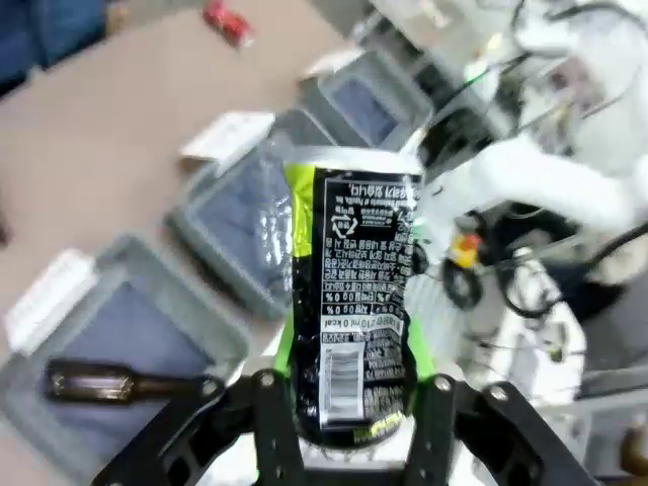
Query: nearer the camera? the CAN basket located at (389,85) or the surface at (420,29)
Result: Closer: the CAN basket located at (389,85)
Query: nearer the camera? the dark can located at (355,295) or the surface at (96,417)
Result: Closer: the dark can located at (355,295)
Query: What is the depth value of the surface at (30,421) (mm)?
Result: Roughly 294 mm.
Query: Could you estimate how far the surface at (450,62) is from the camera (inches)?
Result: About 64.5 in.
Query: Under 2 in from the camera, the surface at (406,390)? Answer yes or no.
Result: no
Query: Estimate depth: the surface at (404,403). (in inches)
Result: Depth: 5.1 in.
